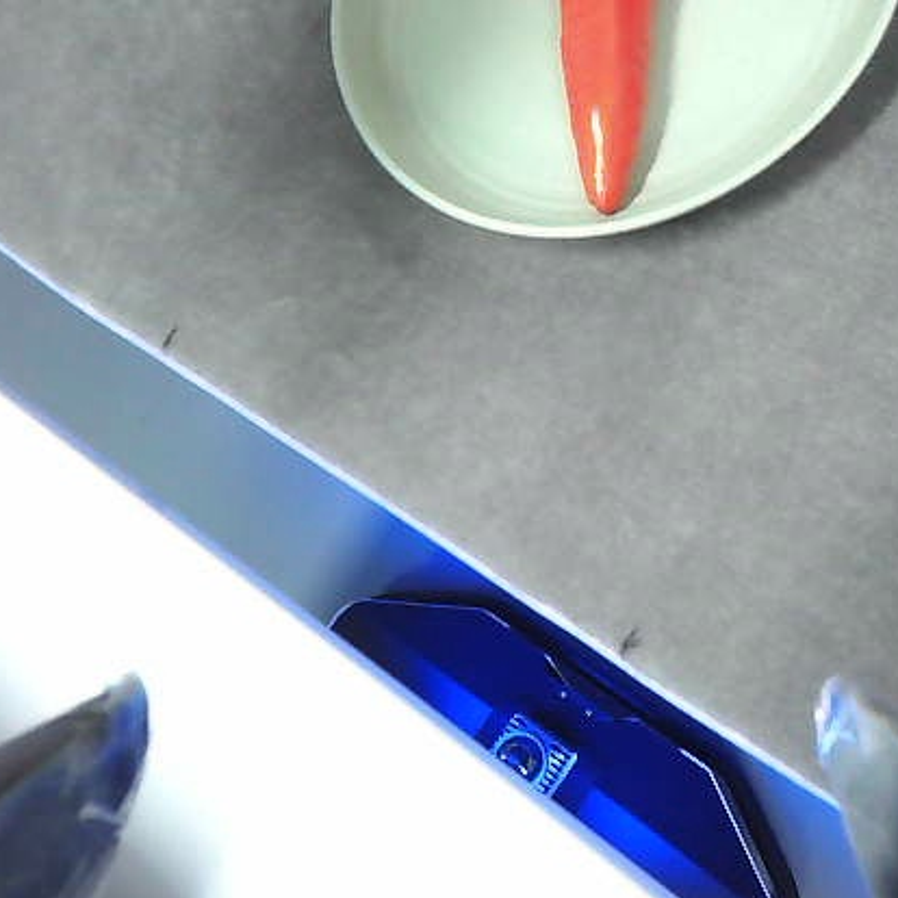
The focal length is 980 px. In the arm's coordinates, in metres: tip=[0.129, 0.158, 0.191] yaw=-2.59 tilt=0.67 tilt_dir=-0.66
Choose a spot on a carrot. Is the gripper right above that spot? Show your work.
Carrot: pixel (608, 33)
Spot straight below the gripper: (645, 743)
Gap right in the image ~ 0.000 m
Gap up in the image ~ 0.227 m
Image right, in the arm's axes = (cos(yaw), sin(yaw)) = (cos(-2.59), sin(-2.59)) = (-0.852, -0.524)
Image up, in the arm's axes = (-sin(yaw), cos(yaw)) = (0.524, -0.852)
Move = gap right * image right + gap up * image up = 0.000 * (-0.852, -0.524) + 0.227 * (0.524, -0.852) = (0.119, -0.193) m
Target = tip + move = (0.129, 0.158) + (0.119, -0.193) = (0.248, -0.035) m
Length of the move = sqrt(0.119**2 + (-0.193)**2) = 0.227 m
Lined up (within 0.02 m)? 0.227 >= 0.02, so no
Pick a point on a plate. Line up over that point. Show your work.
Plate: pixel (454, 92)
Spot straight below the gripper: (645, 743)
Gap right in the image ~ -0.063 m
Gap up in the image ~ 0.241 m
Image right, in the arm's axes = (cos(yaw), sin(yaw)) = (cos(-2.59), sin(-2.59)) = (-0.852, -0.524)
Image up, in the arm's axes = (-sin(yaw), cos(yaw)) = (0.524, -0.852)
Move = gap right * image right + gap up * image up = -0.063 * (-0.852, -0.524) + 0.241 * (0.524, -0.852) = (0.180, -0.172) m
Target = tip + move = (0.129, 0.158) + (0.180, -0.172) = (0.309, -0.014) m
Length of the move = sqrt(0.180**2 + (-0.172)**2) = 0.249 m
Already lined up (within 0.02 m)? 0.249 >= 0.02, so no
